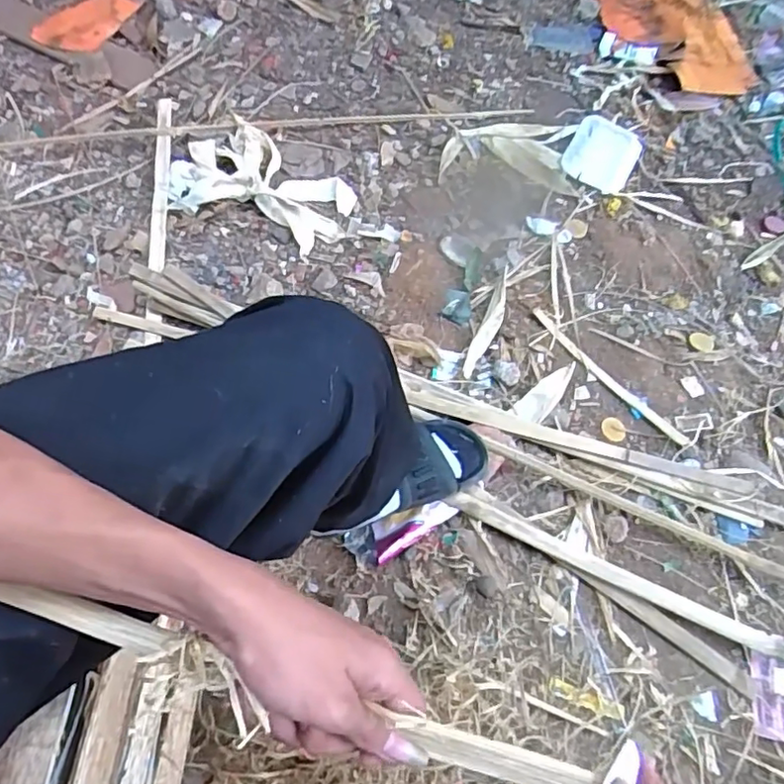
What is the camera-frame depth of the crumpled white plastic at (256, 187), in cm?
102.5
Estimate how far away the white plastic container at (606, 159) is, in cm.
110.9
